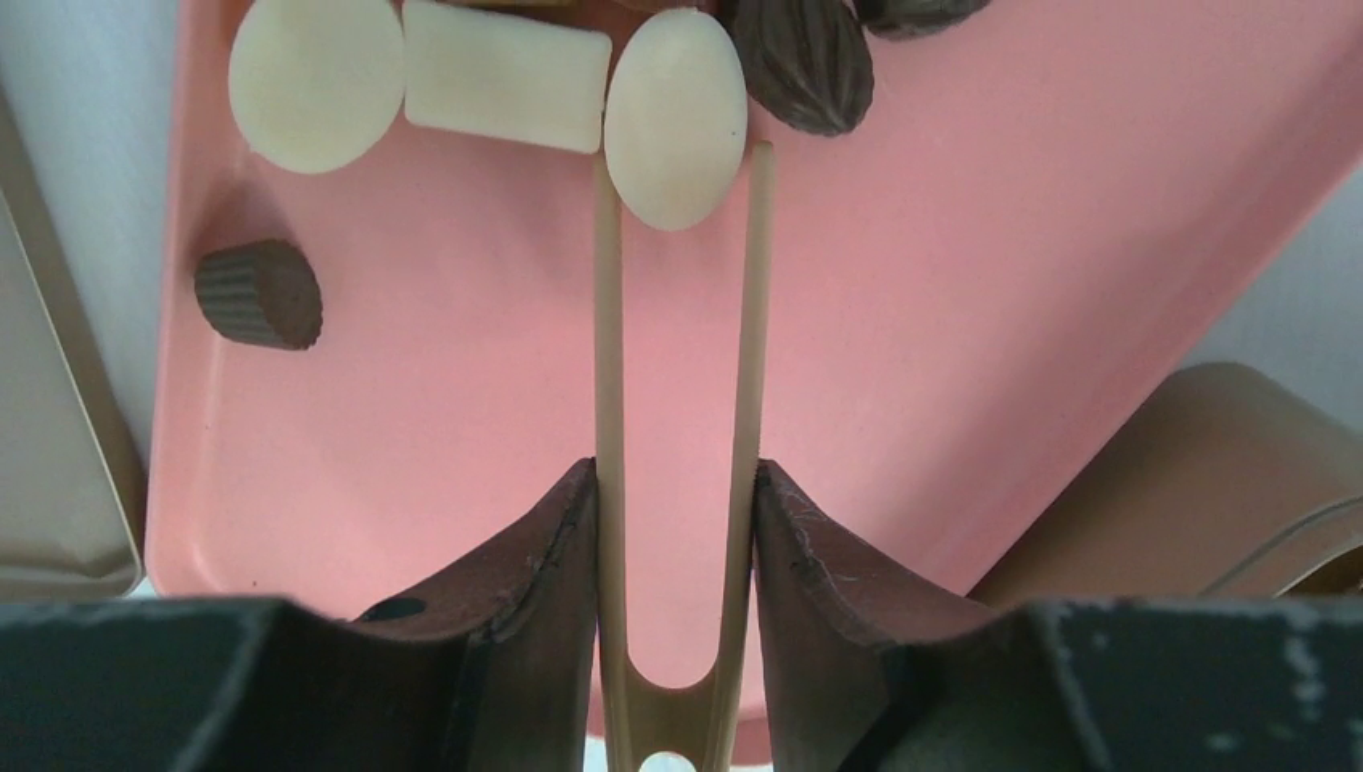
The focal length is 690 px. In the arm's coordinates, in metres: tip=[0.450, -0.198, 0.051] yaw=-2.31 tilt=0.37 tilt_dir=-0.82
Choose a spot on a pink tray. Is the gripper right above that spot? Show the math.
Pink tray: pixel (1095, 153)
Spot straight below the gripper: (674, 391)
Gap right in the picture ≈ 0.093 m
Gap up in the picture ≈ 0.059 m
Picture right, in the arm's axes = (cos(yaw), sin(yaw)) = (cos(-2.31), sin(-2.31)) = (-0.674, -0.739)
Picture up, in the arm's axes = (-sin(yaw), cos(yaw)) = (0.739, -0.674)
Move = gap right × picture right + gap up × picture up = 0.093 × (-0.674, -0.739) + 0.059 × (0.739, -0.674) = (-0.019, -0.108) m
Target = tip + move = (0.450, -0.198) + (-0.019, -0.108) = (0.431, -0.306) m
Length of the move = √((-0.019)² + (-0.108)²) = 0.110 m
Lined up (within 0.02 m)? 0.110 ≥ 0.02, so no
